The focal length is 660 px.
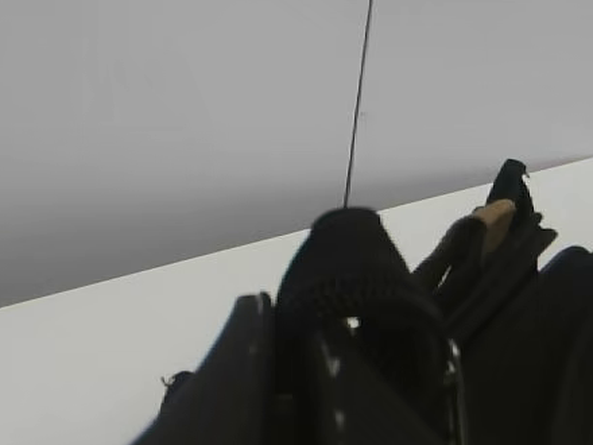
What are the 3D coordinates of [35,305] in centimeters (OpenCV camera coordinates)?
(-18.7, 5.9, 47.7)

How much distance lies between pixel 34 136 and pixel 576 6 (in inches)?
21.04

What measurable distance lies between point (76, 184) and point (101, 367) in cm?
16.1

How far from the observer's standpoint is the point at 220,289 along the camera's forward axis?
509 millimetres

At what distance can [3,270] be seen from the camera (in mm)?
527

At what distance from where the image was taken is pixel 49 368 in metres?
0.426

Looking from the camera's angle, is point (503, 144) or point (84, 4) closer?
point (84, 4)

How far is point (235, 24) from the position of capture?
0.516 metres

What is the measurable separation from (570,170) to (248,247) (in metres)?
0.415

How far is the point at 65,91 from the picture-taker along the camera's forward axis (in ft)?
1.576

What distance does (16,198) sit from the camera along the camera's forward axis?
19.87 inches

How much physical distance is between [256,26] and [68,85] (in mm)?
156

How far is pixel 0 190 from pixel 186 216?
0.515 ft

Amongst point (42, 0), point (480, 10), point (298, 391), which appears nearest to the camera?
point (298, 391)

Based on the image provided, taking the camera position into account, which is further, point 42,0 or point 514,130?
point 514,130

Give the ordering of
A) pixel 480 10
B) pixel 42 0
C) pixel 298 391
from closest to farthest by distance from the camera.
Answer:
pixel 298 391 → pixel 42 0 → pixel 480 10

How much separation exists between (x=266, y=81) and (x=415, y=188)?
22.5 cm

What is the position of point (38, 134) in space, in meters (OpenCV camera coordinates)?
(-0.193, -0.066, 0.487)

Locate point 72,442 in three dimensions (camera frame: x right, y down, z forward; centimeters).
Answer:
(-12.6, 12.3, 38.1)

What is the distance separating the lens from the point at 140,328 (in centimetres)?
46.6

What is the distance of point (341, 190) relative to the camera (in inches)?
25.80

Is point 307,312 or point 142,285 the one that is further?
point 142,285

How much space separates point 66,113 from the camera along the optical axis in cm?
49.0
